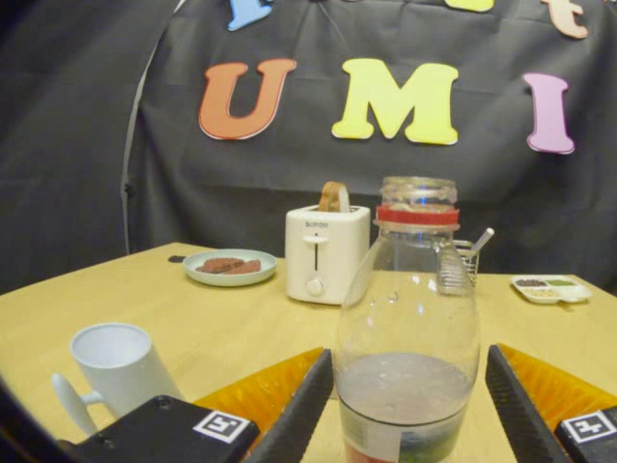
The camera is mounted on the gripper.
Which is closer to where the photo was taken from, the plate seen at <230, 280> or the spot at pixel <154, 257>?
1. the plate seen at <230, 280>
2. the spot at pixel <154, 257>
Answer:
1. the plate seen at <230, 280>
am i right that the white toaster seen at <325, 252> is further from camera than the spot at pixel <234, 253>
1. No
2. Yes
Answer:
1. No
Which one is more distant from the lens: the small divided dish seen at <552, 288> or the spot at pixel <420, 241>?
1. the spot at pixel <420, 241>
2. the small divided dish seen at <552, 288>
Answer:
2. the small divided dish seen at <552, 288>
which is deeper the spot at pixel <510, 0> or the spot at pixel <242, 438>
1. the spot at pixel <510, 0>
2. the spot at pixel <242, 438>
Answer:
1. the spot at pixel <510, 0>
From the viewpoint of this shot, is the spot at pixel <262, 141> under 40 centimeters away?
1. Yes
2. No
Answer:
2. No
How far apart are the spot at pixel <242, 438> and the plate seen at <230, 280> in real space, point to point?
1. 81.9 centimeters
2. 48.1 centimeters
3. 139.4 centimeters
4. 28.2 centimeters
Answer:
2. 48.1 centimeters
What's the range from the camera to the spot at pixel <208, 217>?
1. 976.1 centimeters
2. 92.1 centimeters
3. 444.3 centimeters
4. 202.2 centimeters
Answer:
2. 92.1 centimeters
